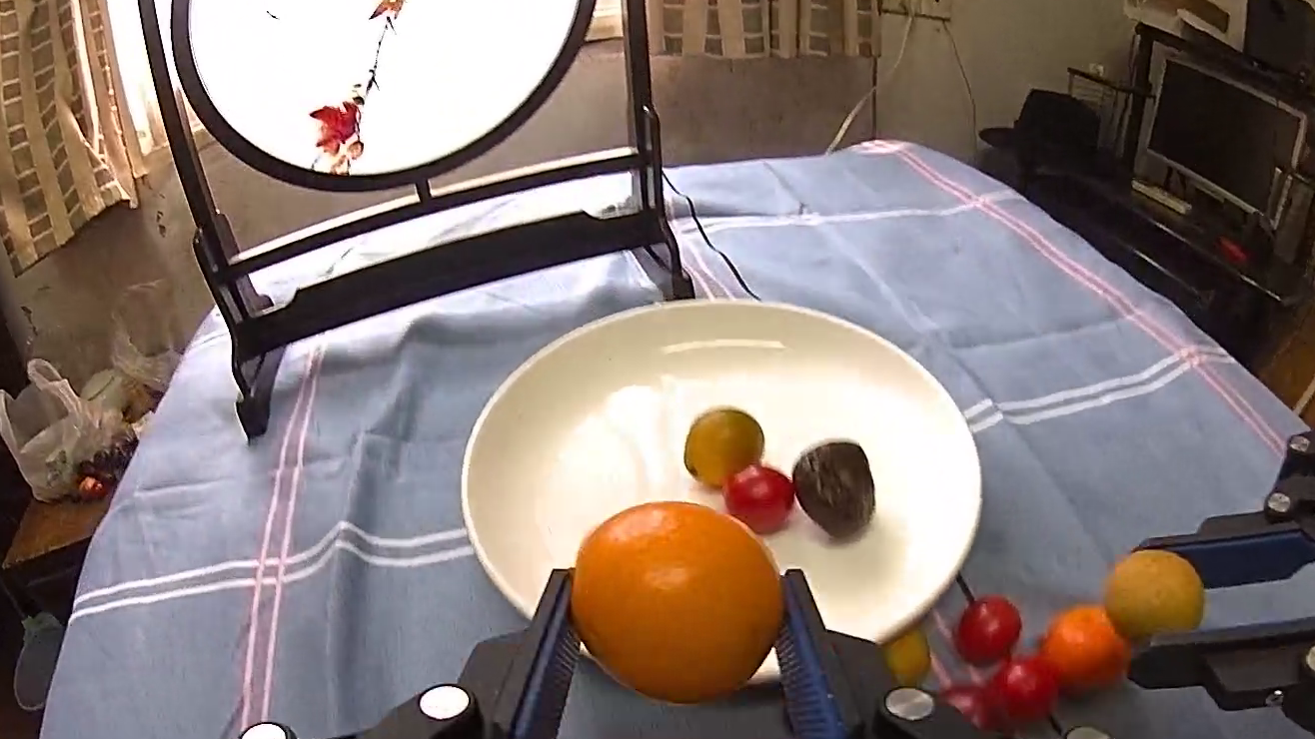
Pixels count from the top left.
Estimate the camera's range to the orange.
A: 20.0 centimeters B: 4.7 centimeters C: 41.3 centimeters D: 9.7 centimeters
D: 9.7 centimeters
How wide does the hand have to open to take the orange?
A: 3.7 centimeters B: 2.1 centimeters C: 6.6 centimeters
A: 3.7 centimeters
